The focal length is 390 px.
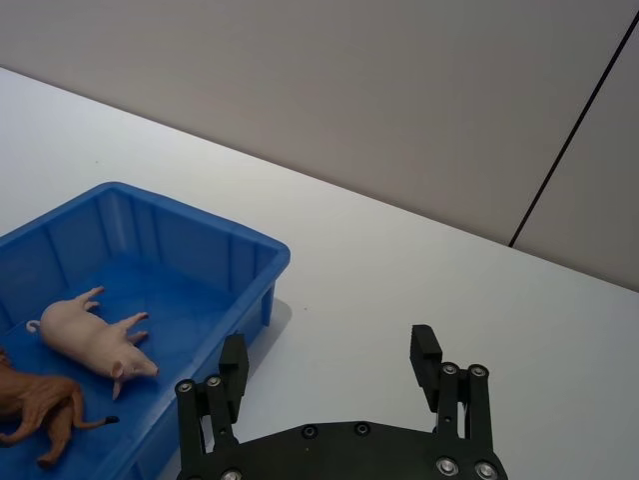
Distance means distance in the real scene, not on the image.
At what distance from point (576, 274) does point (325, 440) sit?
1.442 feet

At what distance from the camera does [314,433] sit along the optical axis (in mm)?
112

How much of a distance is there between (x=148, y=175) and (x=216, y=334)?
0.33m

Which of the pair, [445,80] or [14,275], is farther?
[445,80]

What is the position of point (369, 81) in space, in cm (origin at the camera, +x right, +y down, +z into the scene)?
(5.9, -18.1, 44.6)

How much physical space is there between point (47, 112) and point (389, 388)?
61.4 cm

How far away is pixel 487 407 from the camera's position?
13.5 centimetres

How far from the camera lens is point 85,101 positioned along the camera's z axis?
62.6 centimetres

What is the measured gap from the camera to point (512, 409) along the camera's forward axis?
0.30 m

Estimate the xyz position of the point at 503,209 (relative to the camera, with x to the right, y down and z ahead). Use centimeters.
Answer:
(21.6, -3.6, 45.4)

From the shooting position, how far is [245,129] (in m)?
0.55

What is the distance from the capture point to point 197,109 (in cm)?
56.9

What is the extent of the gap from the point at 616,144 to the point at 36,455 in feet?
1.71

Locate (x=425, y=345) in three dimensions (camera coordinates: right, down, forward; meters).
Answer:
(0.044, 0.042, 0.159)

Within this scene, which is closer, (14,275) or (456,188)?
(14,275)

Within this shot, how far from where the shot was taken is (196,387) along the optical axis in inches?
5.65

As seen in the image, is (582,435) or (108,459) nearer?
(108,459)

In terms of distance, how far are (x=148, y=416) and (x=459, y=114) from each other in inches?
15.69

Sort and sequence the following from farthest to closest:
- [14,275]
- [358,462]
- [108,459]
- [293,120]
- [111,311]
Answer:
[293,120], [111,311], [14,275], [108,459], [358,462]

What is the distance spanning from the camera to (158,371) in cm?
26.6

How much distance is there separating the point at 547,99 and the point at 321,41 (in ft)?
0.81

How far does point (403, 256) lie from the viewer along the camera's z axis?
427 millimetres

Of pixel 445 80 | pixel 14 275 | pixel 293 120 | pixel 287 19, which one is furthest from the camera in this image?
pixel 293 120
